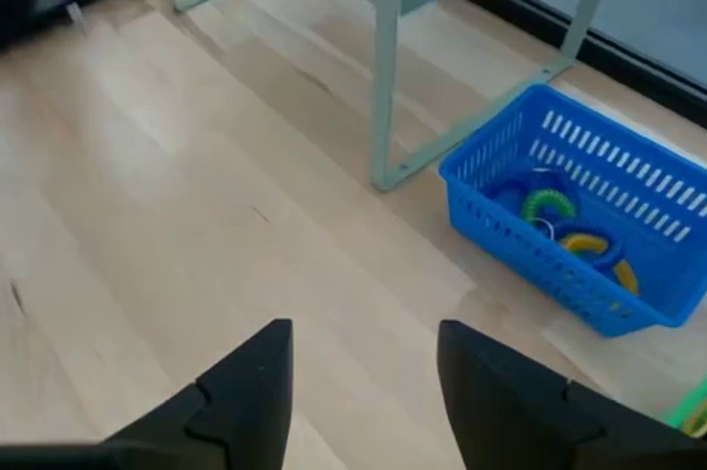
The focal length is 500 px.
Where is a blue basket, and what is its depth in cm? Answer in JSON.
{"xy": [681, 215], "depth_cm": 31.5}
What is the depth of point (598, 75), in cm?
42.7
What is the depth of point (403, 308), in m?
0.32
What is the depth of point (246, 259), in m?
0.34
